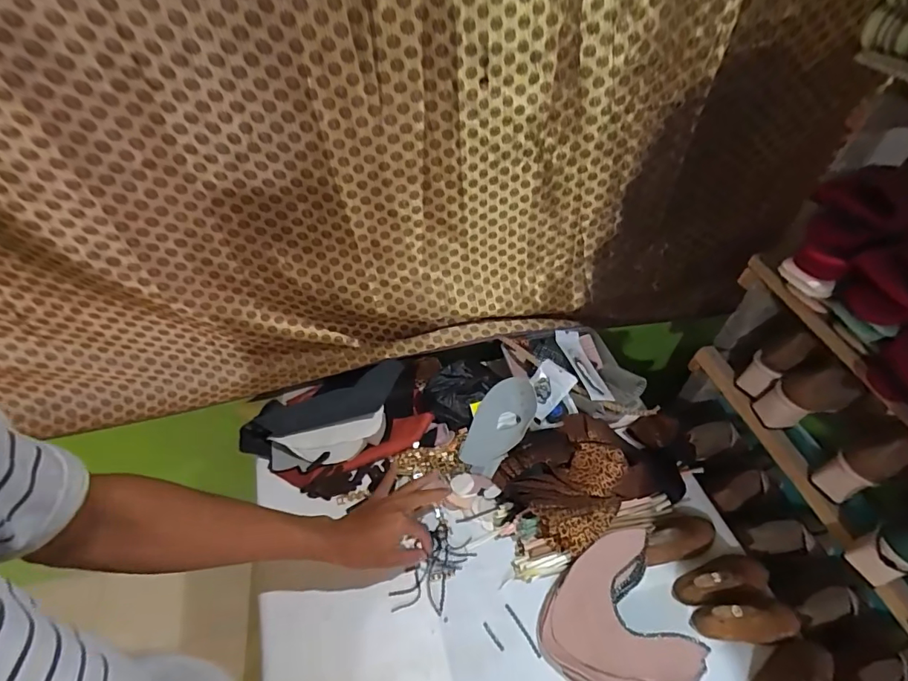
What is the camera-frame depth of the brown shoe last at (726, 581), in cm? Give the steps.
Edges: (672, 588), (768, 570)
True size across the line of sight ≈ 13.5 cm
Size in the image = √((768 - 672)² + (588 - 570)²) = 98 px
Focal length ≈ 450 px
Depth = focal length · true size / size in the image = 450 · 13.5 / 98 = 62.0 cm
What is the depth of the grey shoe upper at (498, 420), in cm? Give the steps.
Edges: (523, 377), (476, 473)
True size across the line of sight ≈ 17.7 cm
Size in the image = √((523 - 476)² + (473 - 377)²) = 107 px
Depth = focal length · true size / size in the image = 450 · 17.7 / 107 = 74.4 cm
